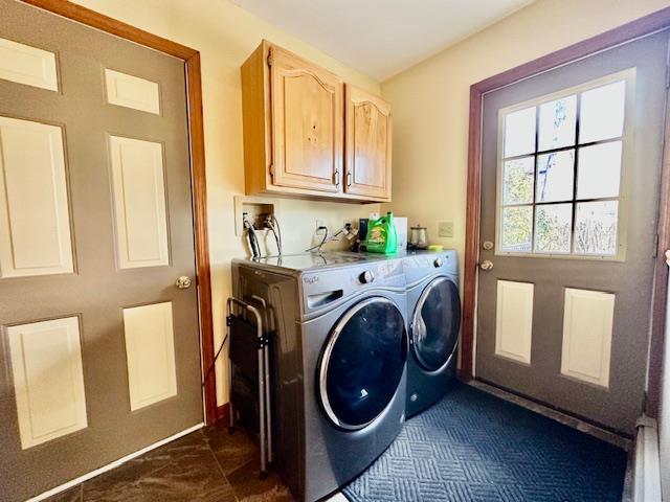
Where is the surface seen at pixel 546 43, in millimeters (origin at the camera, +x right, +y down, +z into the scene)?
(1185, -1162, 1496)

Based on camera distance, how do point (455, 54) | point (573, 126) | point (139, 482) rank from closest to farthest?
point (139, 482) → point (573, 126) → point (455, 54)

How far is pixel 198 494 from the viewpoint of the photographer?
44.7 inches

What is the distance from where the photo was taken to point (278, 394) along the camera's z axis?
1.15m

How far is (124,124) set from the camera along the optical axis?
1.23 m

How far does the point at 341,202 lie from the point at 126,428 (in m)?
1.82

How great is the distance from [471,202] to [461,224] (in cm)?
17

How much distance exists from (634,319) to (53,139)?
2768 millimetres

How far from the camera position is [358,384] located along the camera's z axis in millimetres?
1170

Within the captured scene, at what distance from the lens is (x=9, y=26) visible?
993 millimetres

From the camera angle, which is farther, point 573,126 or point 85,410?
point 573,126

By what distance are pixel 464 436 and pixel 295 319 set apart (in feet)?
3.95

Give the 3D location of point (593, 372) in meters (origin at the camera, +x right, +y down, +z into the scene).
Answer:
(1.41, 0.66, 1.46)

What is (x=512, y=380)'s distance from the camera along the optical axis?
1.75 meters

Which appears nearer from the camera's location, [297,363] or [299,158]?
[297,363]

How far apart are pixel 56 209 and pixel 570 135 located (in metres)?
2.53

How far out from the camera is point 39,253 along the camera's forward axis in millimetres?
1079

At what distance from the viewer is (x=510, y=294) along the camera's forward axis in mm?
1750

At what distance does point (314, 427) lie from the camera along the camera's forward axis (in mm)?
1034

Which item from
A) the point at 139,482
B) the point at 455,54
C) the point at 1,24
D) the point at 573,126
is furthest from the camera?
the point at 455,54

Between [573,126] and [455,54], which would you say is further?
[455,54]

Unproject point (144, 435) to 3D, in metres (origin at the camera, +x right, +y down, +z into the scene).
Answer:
(-0.96, 0.93, 1.35)

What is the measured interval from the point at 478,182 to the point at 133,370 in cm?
228
